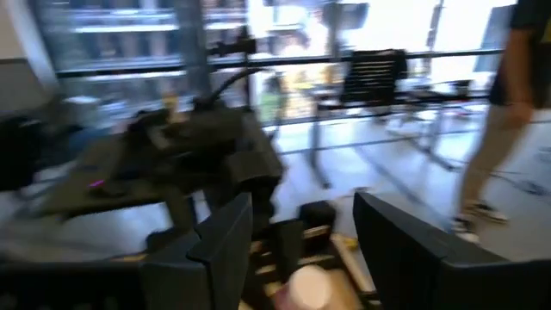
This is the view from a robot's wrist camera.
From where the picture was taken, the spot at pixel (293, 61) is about 3.505 m away.
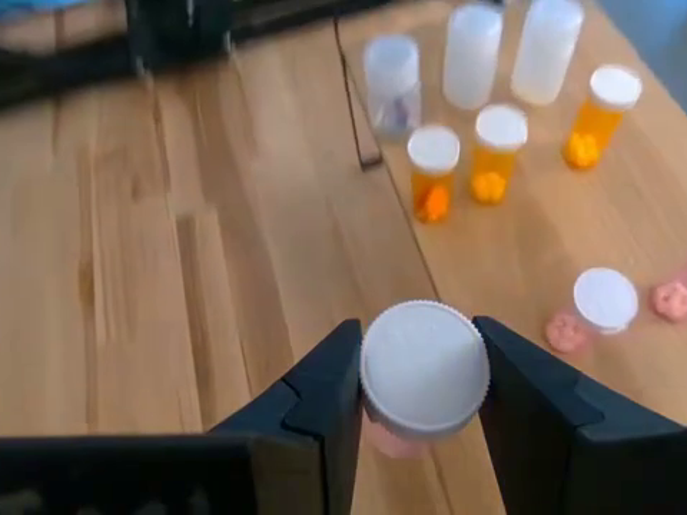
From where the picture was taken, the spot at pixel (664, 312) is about 0.233 m away.
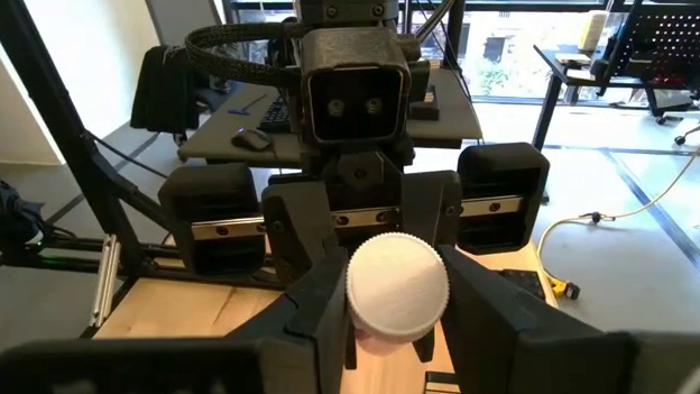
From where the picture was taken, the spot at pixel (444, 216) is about 0.154 m away.
